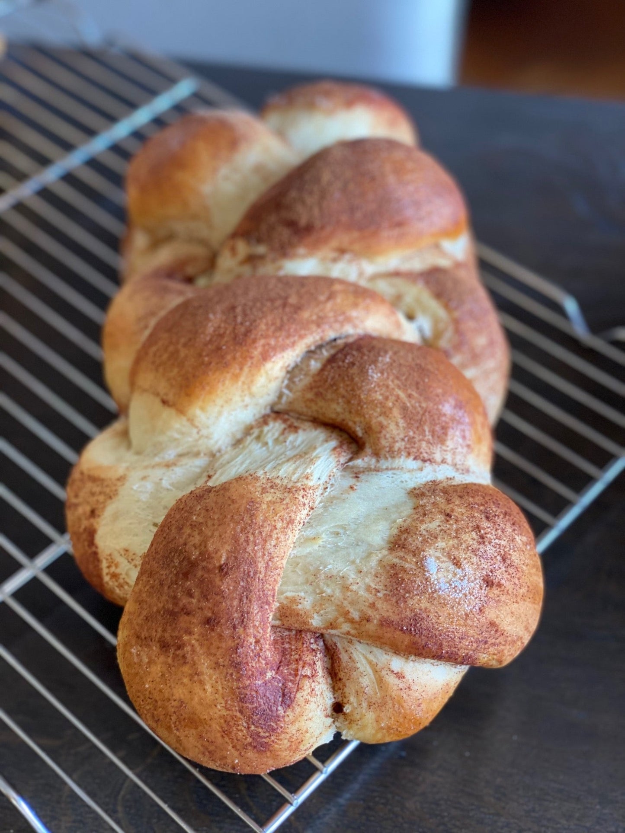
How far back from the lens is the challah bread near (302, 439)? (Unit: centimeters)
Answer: roughly 47.3 centimetres
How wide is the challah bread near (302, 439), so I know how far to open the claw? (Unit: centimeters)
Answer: roughly 13.5 centimetres
